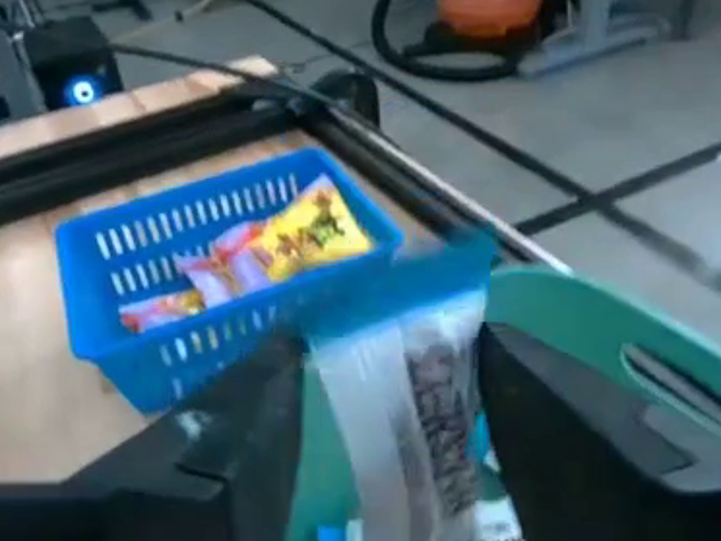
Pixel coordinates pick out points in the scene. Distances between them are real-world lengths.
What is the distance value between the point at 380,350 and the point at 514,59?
272.3 cm

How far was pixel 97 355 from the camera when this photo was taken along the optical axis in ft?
0.83

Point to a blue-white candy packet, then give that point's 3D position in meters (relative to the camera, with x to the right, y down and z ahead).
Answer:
(423,425), at (0.011, 0.027, 0.110)

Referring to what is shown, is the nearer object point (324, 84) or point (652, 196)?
point (324, 84)

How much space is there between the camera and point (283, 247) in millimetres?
307

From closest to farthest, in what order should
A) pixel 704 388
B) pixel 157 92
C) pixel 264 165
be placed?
pixel 704 388 → pixel 264 165 → pixel 157 92

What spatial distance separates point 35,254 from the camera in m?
0.41

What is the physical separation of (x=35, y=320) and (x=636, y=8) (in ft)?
10.42

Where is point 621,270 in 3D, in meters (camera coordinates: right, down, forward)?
(0.670, -0.001, 1.637)

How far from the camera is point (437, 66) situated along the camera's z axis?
2612mm

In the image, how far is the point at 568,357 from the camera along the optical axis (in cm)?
9.2

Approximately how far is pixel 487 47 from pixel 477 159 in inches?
32.33

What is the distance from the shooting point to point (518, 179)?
6.560ft

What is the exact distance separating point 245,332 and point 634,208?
1788mm

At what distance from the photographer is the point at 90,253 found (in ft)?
1.09

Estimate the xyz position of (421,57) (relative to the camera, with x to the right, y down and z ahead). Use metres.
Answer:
(0.263, -0.922, 2.706)

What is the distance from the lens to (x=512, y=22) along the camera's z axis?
8.701 ft

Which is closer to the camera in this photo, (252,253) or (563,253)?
(252,253)
